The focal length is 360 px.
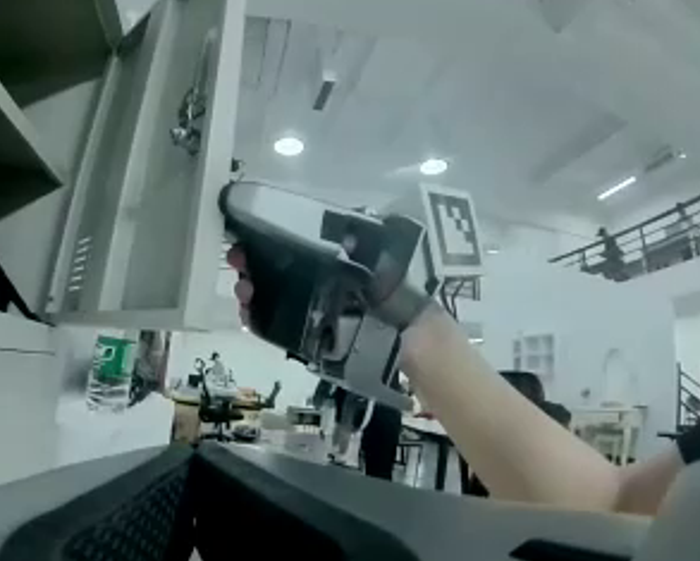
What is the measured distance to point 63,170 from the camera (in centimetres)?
34.7

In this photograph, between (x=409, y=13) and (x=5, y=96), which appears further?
(x=409, y=13)

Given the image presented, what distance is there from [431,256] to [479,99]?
18.163 feet

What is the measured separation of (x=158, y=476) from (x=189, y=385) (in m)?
5.40

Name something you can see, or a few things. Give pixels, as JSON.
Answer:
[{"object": "door", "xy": [154, 139]}]

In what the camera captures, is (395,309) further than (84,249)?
No

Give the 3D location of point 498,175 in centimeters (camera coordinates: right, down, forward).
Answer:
(261.8, -173.8, 647.6)

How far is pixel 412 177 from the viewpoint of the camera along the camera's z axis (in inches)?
251.74

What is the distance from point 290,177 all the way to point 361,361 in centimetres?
630.0

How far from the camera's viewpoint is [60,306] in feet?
0.97

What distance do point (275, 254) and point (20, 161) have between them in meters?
0.34

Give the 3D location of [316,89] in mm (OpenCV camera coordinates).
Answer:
(-302, -2546, 4595)

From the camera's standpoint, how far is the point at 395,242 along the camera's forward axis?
0.802 feet

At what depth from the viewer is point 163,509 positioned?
0.08 m

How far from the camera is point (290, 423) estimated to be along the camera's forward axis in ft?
18.34

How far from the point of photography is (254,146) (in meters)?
5.49

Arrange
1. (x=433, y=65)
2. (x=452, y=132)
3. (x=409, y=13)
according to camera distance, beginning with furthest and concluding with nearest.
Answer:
1. (x=452, y=132)
2. (x=433, y=65)
3. (x=409, y=13)

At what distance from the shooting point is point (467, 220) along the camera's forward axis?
281mm
